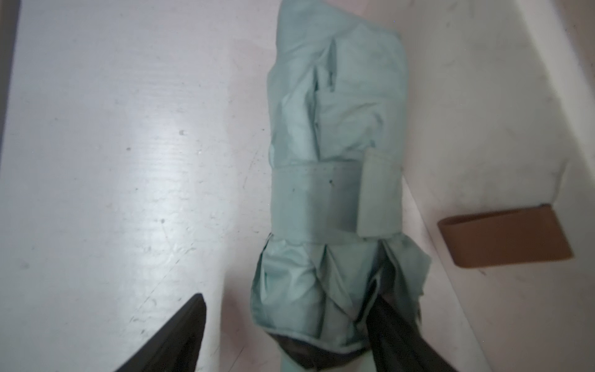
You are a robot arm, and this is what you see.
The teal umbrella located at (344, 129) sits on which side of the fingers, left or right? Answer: right
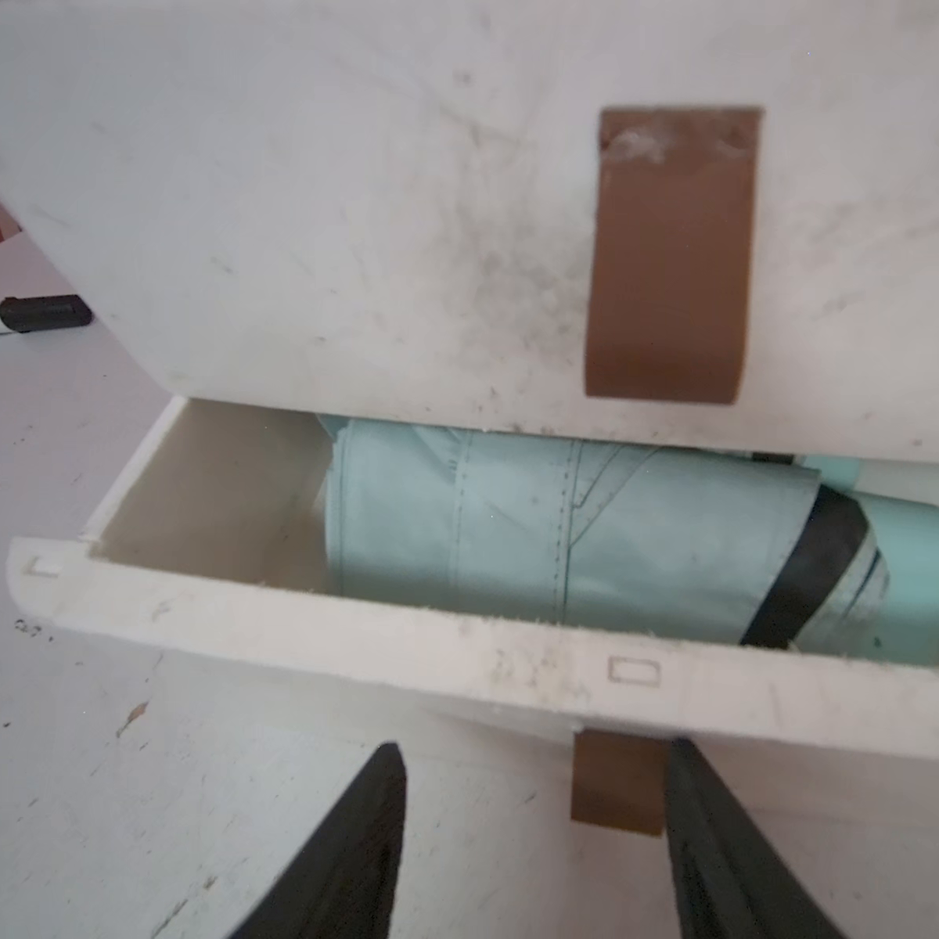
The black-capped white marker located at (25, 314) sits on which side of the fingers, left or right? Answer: left
